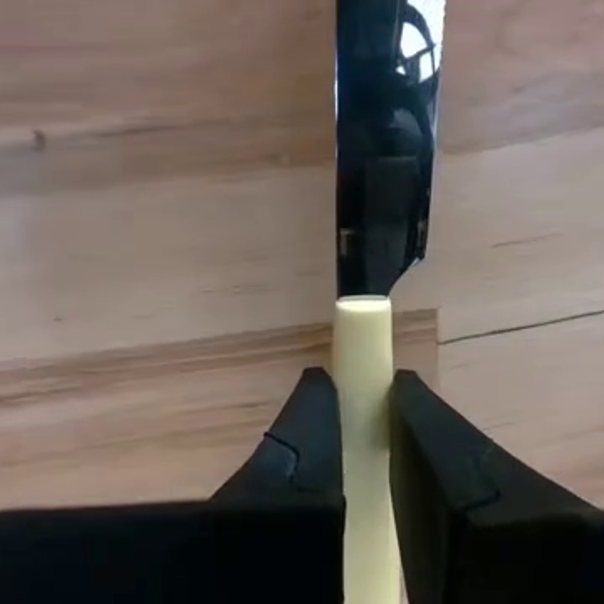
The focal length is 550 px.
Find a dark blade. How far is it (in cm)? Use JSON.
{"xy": [386, 27], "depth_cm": 8.8}
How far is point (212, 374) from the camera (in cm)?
11.6
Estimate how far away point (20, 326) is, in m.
0.108
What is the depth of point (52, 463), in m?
0.120
